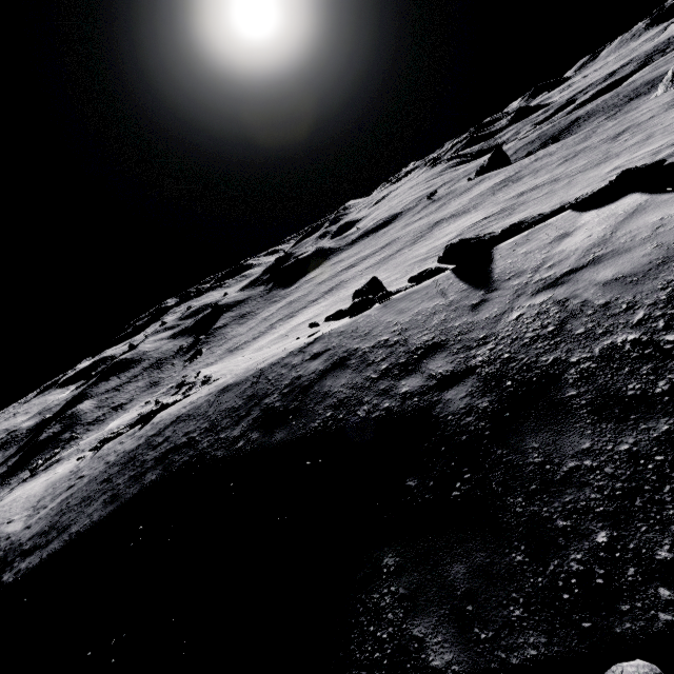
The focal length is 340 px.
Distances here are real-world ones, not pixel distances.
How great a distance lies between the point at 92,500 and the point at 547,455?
12.4 m

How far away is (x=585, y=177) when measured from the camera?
43469 millimetres

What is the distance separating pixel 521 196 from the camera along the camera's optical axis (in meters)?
53.3

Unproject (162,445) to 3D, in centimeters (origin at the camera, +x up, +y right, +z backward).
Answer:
(-325, -519, -1004)

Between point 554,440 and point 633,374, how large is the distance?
99 centimetres

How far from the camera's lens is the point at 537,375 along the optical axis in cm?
397

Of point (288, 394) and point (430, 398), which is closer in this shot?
point (430, 398)

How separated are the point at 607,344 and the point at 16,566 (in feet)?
51.1

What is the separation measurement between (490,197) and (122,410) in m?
90.7

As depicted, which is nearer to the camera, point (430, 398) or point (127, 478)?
point (430, 398)

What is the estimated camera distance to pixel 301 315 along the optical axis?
205 feet

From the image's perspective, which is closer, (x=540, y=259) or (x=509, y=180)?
(x=540, y=259)

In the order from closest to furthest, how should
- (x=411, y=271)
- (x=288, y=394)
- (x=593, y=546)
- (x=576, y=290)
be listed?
(x=593, y=546)
(x=576, y=290)
(x=288, y=394)
(x=411, y=271)

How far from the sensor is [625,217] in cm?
551

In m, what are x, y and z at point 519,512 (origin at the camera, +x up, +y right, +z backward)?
(-1.60, 1.67, -3.08)

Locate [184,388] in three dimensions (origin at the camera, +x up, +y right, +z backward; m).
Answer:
(-4.47, -13.33, -29.52)

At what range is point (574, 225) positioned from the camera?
6.64 metres

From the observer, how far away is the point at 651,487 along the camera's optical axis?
258cm

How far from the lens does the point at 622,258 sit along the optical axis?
4.56 meters

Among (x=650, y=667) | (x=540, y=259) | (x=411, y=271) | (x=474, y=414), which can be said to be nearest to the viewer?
(x=650, y=667)

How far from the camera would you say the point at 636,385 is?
125 inches

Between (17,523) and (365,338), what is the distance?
54.3 ft

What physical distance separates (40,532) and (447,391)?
14107 mm
